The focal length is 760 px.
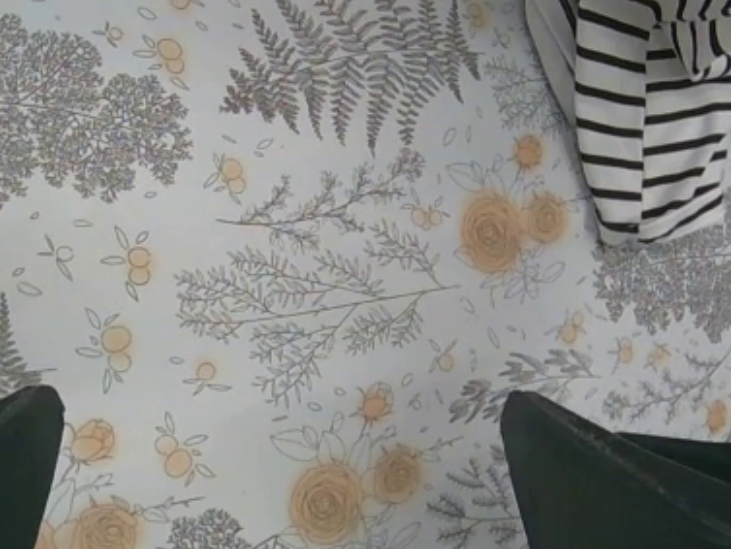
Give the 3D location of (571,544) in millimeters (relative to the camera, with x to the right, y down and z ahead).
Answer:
(32, 42, 120)

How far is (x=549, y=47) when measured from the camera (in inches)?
17.61

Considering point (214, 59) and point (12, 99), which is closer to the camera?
point (12, 99)

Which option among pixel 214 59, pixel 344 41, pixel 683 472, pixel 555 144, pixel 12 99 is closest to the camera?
pixel 683 472

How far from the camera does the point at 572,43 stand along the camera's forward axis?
0.43 metres

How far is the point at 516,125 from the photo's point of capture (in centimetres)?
44.5

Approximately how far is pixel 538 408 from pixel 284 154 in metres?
0.25

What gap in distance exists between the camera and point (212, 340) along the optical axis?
33.8 cm

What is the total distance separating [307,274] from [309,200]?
0.04 m

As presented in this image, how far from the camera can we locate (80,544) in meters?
0.30

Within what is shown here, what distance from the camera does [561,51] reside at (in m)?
0.44

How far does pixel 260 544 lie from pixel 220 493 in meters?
0.03

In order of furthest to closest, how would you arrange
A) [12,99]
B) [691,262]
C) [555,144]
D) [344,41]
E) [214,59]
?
[691,262] → [555,144] → [344,41] → [214,59] → [12,99]

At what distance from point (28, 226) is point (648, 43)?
355mm

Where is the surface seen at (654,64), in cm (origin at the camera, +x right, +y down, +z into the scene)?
(16.5, -12.0, 46.2)

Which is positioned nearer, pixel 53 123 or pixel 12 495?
pixel 12 495

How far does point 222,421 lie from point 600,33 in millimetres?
289

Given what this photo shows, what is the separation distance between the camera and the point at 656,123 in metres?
0.47

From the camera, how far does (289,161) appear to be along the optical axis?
367mm

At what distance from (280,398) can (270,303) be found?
0.147ft

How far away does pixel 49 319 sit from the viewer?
0.30m

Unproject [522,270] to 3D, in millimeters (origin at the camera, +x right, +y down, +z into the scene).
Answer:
(87, -2, 437)

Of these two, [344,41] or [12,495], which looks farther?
[344,41]
